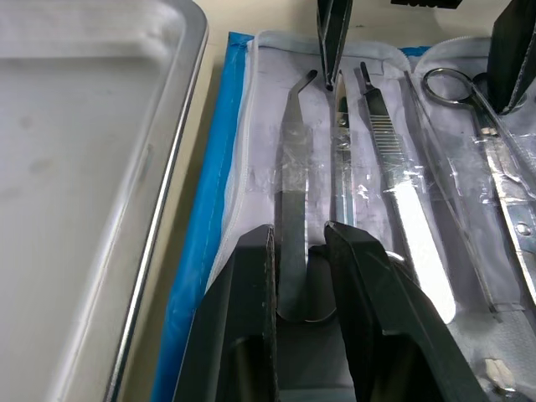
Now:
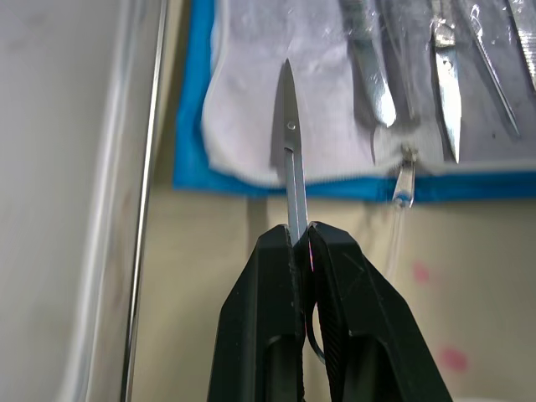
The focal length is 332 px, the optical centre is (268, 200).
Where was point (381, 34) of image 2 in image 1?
[429, 191]
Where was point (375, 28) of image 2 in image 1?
[421, 183]
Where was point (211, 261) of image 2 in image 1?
out of view
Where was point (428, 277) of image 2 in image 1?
out of view
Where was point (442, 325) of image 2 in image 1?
out of view
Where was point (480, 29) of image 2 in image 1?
out of view
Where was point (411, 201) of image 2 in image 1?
out of view
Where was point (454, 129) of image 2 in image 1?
out of view
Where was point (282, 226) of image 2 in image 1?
on the gripper
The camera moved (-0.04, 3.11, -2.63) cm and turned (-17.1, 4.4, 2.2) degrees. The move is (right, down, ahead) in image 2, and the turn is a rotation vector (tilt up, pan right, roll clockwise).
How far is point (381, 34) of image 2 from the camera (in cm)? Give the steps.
Match in image 1: (429, 191)
Lens distortion: small
With the camera's turn undone = (429, 191) rotated by (17.1, -4.4, -2.2) degrees = (404, 84)
Shift in y = 84 - 34 = 50 px
Pixels from centre = 84 - 200 = -116 px
Depth = (focal length * move down - pixels from centre * move ahead) / shift = (332 * 3.11 - (-116) * (-2.63)) / 50 = (1032.52 - 305.08) / 50 = 727.44 / 50 = 14.5 cm
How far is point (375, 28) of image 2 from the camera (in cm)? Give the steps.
Match in image 1: (421, 183)
Lens distortion: small
With the camera's turn undone = (421, 183) rotated by (17.1, -4.4, -2.2) degrees = (397, 75)
Shift in y = 75 - 28 = 47 px
Pixels from centre = 75 - 200 = -125 px
Depth = (focal length * move down - pixels from centre * move ahead) / shift = (332 * 3.11 - (-125) * (-2.63)) / 47 = (1032.52 - 328.75) / 47 = 703.77 / 47 = 15.0 cm
